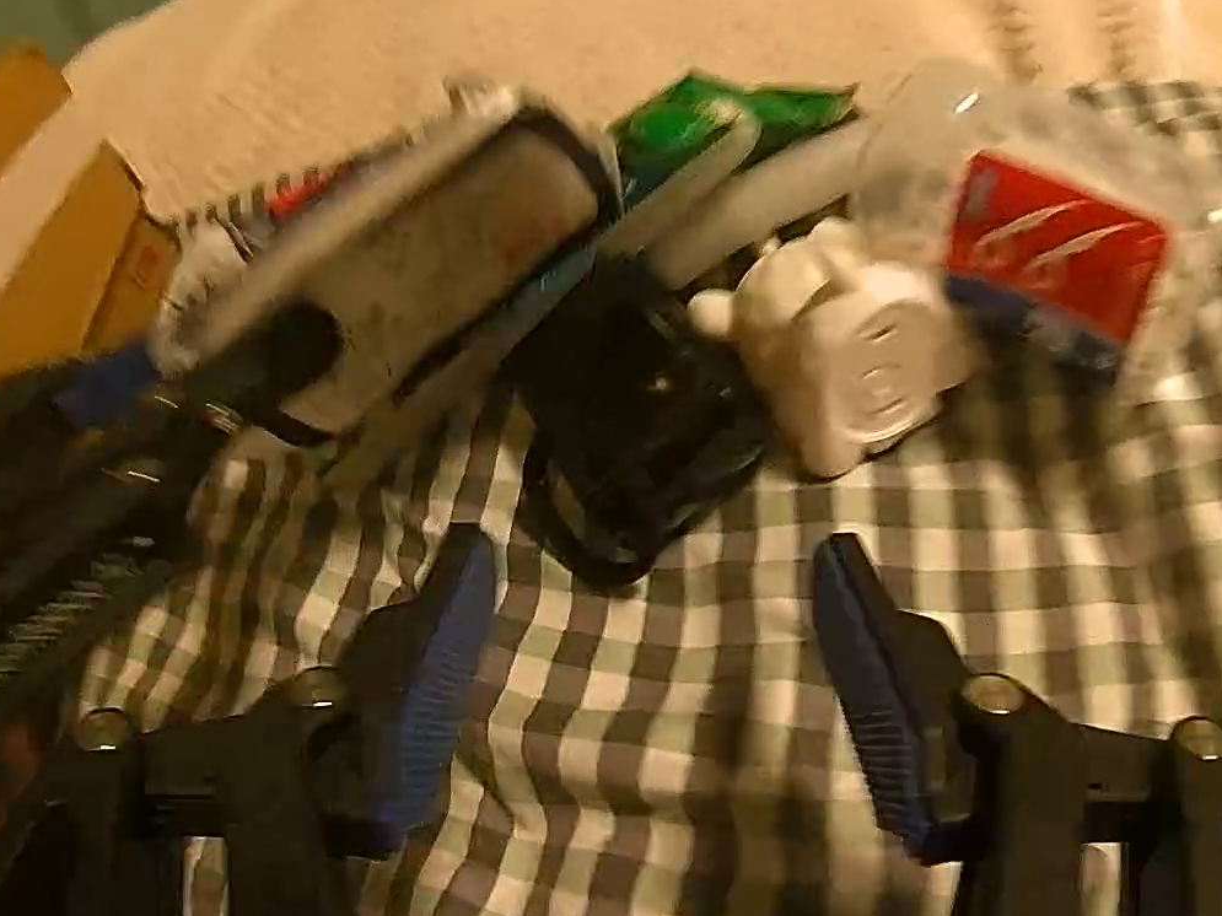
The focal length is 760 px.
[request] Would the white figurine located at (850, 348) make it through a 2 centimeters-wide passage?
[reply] no
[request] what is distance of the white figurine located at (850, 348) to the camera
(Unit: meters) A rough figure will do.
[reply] 0.16 meters
